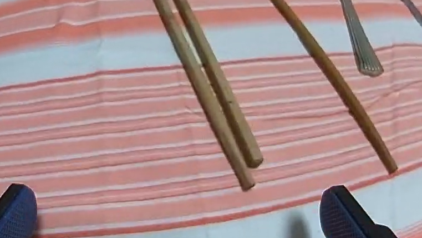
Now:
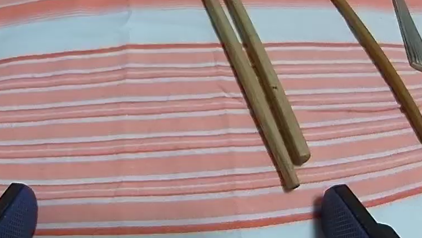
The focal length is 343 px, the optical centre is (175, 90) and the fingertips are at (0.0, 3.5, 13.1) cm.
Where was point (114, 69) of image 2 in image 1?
[91, 93]
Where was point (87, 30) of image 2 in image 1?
[65, 59]
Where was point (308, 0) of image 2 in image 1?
[262, 18]
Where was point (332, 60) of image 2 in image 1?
[284, 72]
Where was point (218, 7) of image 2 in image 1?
[179, 32]
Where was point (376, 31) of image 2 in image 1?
[326, 42]
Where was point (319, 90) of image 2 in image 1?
[272, 101]
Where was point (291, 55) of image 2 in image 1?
[247, 71]
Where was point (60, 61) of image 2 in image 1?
[44, 88]
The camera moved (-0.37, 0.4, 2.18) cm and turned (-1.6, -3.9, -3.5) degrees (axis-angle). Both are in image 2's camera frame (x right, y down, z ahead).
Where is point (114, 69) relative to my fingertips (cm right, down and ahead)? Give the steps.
In image 1: (91, 93)
Lens distortion: too large to triangulate
Estimated depth ~ 14.5 cm
Right of the camera = (x - centre x) * depth / focal length = (114 - 175) * 14.5 / 343 = -2.6 cm
Down from the camera = (y - centre y) * depth / focal length = (69 - 90) * 14.5 / 343 = -0.9 cm
From the fingertips = (right, down, depth) - fingertips = (-2.6, -0.9, 14.5) - (0.0, 3.5, 13.1) = (-2.6, -4.4, 1.4) cm
Is that point where the fingertips would close? no
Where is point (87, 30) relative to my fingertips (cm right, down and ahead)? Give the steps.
In image 1: (65, 59)
Lens distortion: small
With the camera's turn undone = (65, 59) rotated by (1.6, 3.9, 3.5) degrees = (92, 44)
Shift in y = 44 - 30 = 14 px
Pixels from centre = 44 - 90 = -46 px
Depth = (focal length * move down - pixels from centre * move ahead) / shift = (343 * 0.4 - (-46) * 2.18) / 14 = (137.2 - (-100.28)) / 14 = 237.48 / 14 = 17.0 cm
Right of the camera ~ -4.5 cm
Down from the camera ~ -3.0 cm
From the fingertips = (right, down, depth) - fingertips = (-4.5, -3.0, 17.0) - (0.0, 3.5, 13.1) = (-4.5, -6.5, 3.9) cm
Is that point where the fingertips would close? no
